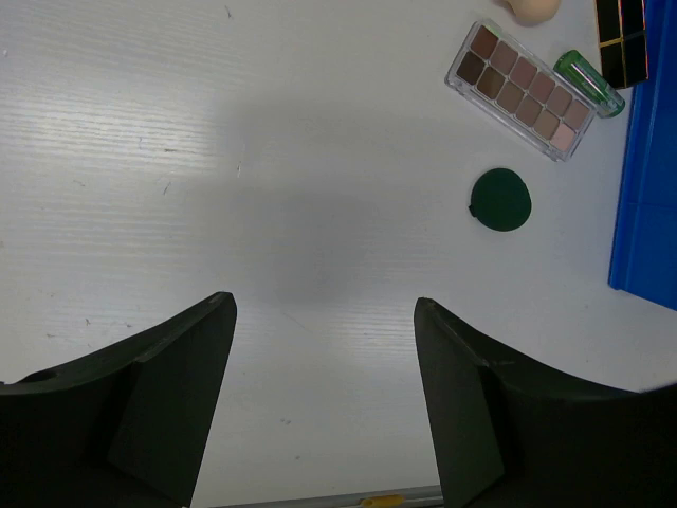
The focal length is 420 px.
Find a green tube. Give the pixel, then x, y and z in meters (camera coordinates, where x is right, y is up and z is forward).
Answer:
[588, 83], at (0.199, 0.139, 0.327)

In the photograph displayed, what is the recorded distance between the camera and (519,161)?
345 mm

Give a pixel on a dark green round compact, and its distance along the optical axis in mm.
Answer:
(500, 198), 344 mm

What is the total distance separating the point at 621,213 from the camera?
1.247ft

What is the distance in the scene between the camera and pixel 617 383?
1.452ft

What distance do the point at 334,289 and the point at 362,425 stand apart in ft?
0.443

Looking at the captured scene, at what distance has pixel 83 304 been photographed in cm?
28.9

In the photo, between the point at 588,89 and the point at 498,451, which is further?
the point at 588,89

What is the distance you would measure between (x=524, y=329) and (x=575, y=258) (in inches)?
3.22

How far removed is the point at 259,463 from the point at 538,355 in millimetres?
281

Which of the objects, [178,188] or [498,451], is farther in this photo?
[178,188]

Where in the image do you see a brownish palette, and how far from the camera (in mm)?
[523,90], 326 mm

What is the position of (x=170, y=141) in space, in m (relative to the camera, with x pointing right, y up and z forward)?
(-0.112, 0.078, 0.277)

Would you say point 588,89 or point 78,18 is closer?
point 78,18

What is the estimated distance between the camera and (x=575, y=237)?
380 millimetres

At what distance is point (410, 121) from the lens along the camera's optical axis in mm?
314

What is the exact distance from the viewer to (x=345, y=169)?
0.311 metres

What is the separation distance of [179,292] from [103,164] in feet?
0.328

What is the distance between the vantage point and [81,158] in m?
0.266

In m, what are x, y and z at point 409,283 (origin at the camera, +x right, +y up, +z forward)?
(0.060, -0.021, 0.349)
